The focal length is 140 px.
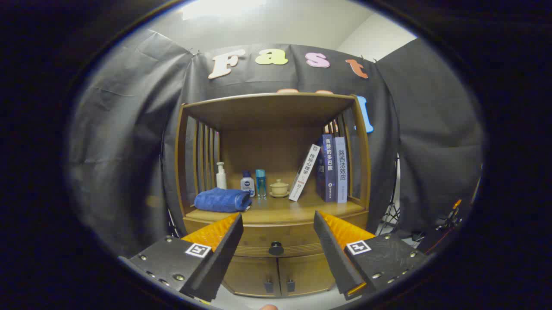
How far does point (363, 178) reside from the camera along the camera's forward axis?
1.170ft

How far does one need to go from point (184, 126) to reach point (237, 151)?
1.105 ft

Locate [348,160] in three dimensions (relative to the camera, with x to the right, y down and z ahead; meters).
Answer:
(0.238, -0.002, 0.445)

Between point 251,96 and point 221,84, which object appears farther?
point 221,84

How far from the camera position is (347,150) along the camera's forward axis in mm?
451

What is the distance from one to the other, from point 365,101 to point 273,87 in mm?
616

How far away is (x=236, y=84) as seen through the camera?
0.681 metres

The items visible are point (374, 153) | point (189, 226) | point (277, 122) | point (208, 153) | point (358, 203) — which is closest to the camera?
point (189, 226)

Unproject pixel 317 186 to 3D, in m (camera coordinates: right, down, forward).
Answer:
(0.169, 0.131, 0.601)

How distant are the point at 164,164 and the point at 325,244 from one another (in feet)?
2.899

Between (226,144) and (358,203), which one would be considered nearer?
(358,203)

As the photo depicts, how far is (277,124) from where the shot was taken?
632 mm

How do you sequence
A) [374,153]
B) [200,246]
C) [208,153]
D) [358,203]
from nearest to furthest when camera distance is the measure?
[200,246]
[358,203]
[208,153]
[374,153]

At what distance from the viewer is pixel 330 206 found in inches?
16.39

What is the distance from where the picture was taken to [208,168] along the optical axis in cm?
51.9

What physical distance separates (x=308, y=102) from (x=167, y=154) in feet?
2.553

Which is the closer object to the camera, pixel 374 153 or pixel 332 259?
pixel 332 259

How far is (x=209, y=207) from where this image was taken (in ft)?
1.221

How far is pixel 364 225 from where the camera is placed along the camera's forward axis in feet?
1.059

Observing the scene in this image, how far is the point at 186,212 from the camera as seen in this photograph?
1.091 feet

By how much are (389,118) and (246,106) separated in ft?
3.257

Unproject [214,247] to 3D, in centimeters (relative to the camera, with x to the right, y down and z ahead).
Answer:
(-4.3, 6.6, 6.9)

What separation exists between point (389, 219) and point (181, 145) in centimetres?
154.9
